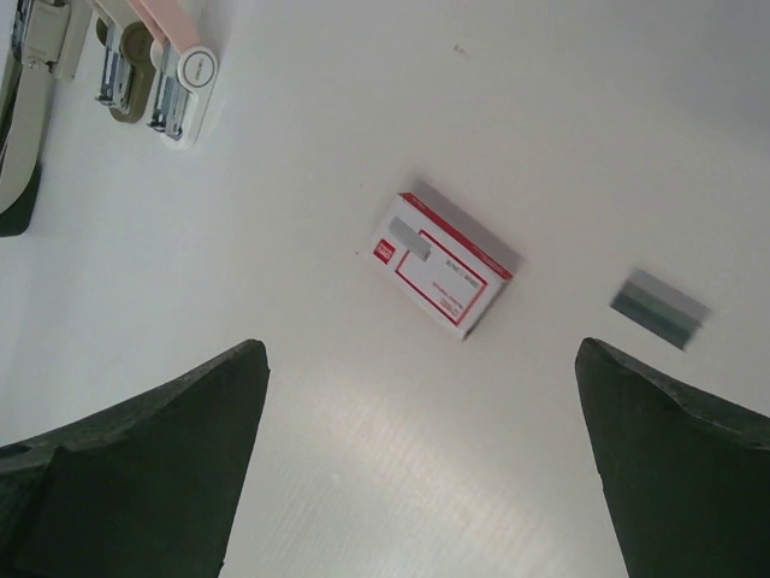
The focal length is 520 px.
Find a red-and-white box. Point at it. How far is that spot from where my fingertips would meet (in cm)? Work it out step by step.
Where the fingertips would meet: at (420, 349), depth ≈ 14.9 cm
Red-and-white box: at (427, 255), depth ≈ 25.2 cm
Forward = object depth - fingertip depth = 25.2 - 14.9 = 10.3 cm
Right of the fingertips ≈ 0.2 cm
Down from the fingertips ≈ -3.3 cm
Total distance = sqrt(forward^2 + right^2 + down^2) = sqrt(10.3^2 + 0.2^2 + (-3.3)^2) = 10.8 cm
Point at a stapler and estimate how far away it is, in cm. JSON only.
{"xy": [3, 211], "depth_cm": 38.6}
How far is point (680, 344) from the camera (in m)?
0.220
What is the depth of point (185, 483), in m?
0.097
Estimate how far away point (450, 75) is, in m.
0.249
